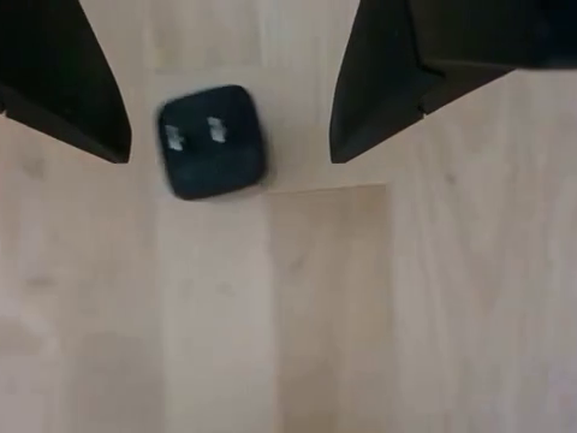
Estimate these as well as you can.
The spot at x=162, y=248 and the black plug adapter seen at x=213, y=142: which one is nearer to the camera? the black plug adapter seen at x=213, y=142
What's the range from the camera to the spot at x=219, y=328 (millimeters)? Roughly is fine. about 155 millimetres
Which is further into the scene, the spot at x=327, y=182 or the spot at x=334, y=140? the spot at x=327, y=182
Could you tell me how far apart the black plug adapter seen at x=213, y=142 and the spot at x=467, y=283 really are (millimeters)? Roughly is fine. about 107 millimetres
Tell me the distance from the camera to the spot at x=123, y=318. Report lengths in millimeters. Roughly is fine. about 157 millimetres
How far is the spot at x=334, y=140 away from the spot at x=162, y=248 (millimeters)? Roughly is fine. about 89 millimetres
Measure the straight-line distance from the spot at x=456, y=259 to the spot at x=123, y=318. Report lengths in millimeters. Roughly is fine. about 134 millimetres
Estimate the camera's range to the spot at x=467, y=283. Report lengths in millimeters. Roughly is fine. about 150 millimetres
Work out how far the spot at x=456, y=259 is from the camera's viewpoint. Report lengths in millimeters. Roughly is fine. about 150 millimetres
